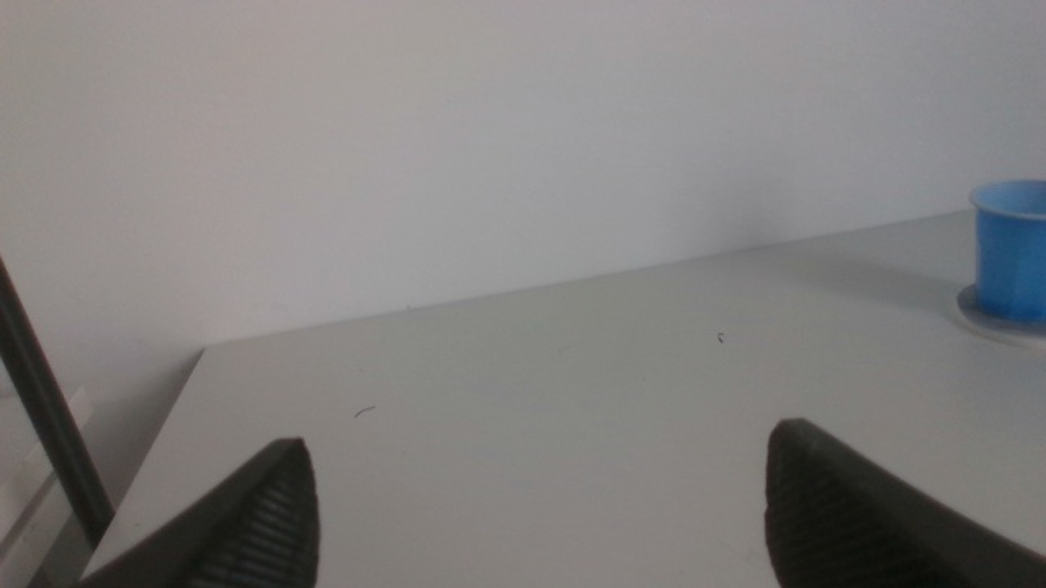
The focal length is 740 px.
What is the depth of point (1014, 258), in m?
0.472
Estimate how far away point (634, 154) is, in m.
0.624
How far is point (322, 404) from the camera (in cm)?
52.7
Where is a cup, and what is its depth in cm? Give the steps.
Pixel: (1007, 201)
Edge pixels: (1008, 182), (1008, 319)
Apparent size = 319 - 182 = 137 px
True size: about 9.7 cm
Depth = focal length * true size / apparent size = 740 * 9.7 / 137 = 52.4 cm
